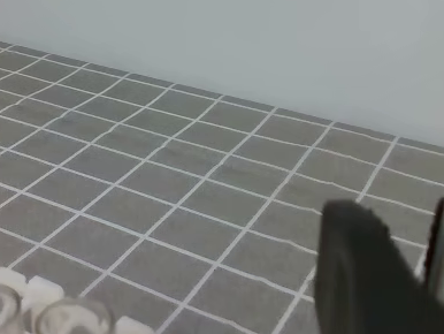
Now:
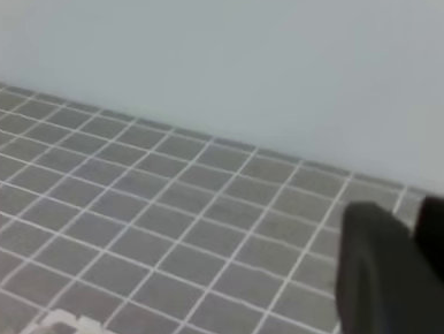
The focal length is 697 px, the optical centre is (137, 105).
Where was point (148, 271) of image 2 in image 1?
[137, 239]
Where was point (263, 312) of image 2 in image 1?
[293, 295]
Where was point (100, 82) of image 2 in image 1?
[88, 29]
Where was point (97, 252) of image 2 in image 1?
[70, 215]
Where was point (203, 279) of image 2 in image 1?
[210, 251]
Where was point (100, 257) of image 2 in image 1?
[74, 220]
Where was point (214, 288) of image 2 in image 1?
[225, 262]
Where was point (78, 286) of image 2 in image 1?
[42, 254]
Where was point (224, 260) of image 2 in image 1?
[238, 229]
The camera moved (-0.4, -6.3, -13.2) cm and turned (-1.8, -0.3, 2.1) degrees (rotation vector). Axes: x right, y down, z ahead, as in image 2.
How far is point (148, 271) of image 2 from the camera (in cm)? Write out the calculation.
In image 1: (137, 239)
Lens distortion: small
Without the rotation = (137, 239) rotated by (1.8, 0.3, -2.1) degrees = (145, 216)
Disparity in y = 216 − 271 = -55 px
Pixels from centre = 216 − 105 = 111 px
Depth = (focal length × move down − pixels from centre × move ahead) ÷ disparity = (697 × (-6.3) − 111 × (-13.2)) ÷ (-55) = (-4391.1 − (-1465.2)) ÷ (-55) = -2925.9 ÷ (-55) = 53.2 cm
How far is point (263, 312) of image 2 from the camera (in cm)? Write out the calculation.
In image 1: (293, 295)
Lens distortion: small
Without the rotation = (293, 295) rotated by (1.8, 0.3, -2.1) degrees = (302, 266)
Disparity in y = 266 − 312 = -46 px
Pixels from centre = 266 − 105 = 161 px
Depth = (focal length × move down − pixels from centre × move ahead) ÷ disparity = (697 × (-6.3) − 161 × (-13.2)) ÷ (-46) = (-4391.1 − (-2125.2)) ÷ (-46) = -2265.9 ÷ (-46) = 49.3 cm
